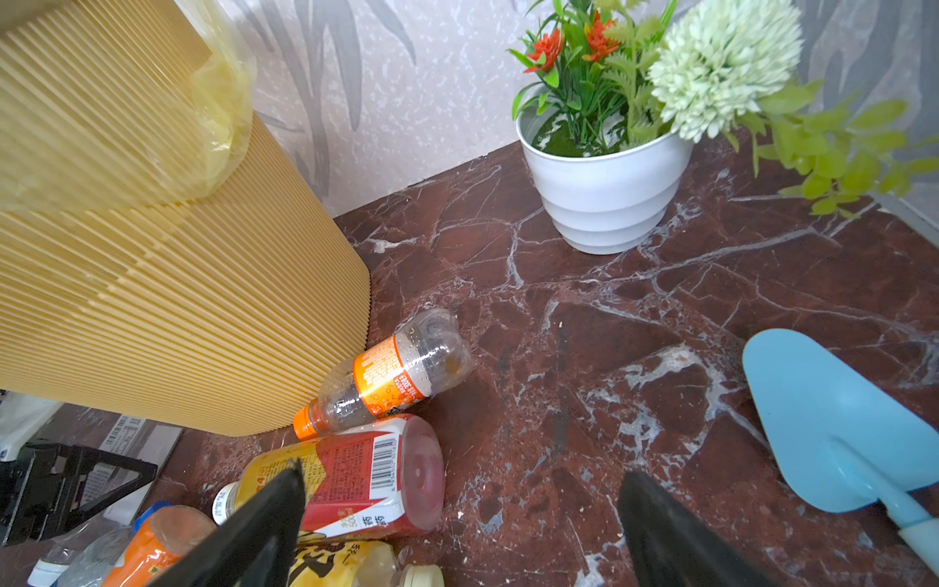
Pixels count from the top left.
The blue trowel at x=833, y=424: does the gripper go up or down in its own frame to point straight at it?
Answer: Shift down.
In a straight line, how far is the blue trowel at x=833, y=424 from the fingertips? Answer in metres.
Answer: Close to 0.233m.
